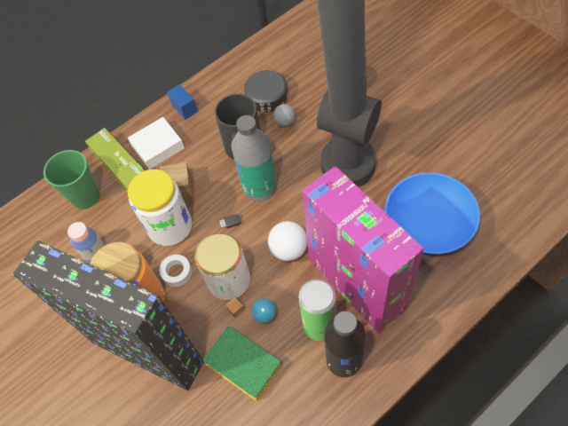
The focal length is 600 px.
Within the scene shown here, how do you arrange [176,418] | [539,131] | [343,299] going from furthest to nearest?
[539,131], [343,299], [176,418]

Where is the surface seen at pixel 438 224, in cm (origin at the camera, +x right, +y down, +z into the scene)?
(26.9, 2.1, 104.9)

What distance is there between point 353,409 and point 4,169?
182.6cm

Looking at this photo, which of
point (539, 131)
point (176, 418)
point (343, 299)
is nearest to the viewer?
point (176, 418)

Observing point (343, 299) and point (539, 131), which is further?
point (539, 131)

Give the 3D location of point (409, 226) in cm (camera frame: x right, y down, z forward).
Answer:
(21.9, 2.4, 105.2)

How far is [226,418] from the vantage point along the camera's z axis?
3.022 feet

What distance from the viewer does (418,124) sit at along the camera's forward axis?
1.162m

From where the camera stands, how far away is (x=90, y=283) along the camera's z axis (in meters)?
0.734

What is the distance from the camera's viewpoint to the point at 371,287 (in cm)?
85.2

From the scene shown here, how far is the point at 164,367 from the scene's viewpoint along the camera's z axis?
2.743 feet

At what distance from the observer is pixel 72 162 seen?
1096 millimetres

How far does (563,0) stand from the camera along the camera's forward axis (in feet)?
3.840

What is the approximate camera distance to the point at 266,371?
3.037 ft

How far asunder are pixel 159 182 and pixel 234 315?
25.0 cm

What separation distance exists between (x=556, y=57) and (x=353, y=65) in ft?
2.005

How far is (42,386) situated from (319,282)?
0.483 m

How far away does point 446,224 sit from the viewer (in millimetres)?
1048

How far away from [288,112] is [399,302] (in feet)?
1.444

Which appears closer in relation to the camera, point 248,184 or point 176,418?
point 176,418

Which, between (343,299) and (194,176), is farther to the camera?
(194,176)

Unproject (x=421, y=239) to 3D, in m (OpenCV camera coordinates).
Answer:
(0.236, 0.045, 1.038)

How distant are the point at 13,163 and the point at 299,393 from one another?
5.758 feet
